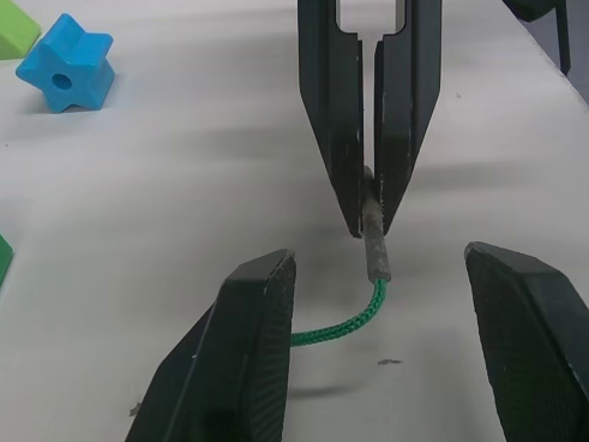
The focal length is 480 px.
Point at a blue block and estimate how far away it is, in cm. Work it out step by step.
Pixel: (66, 64)
Edges: (46, 101), (104, 34)
Apparent size = √((104 - 46)² + (101 - 34)²) = 89 px
Actual size ≈ 3.9 cm
Depth = focal length · actual size / apparent size = 480 · 3.9 / 89 = 21.0 cm
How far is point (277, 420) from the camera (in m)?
0.07
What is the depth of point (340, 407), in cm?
11.4
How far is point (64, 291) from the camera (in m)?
0.14
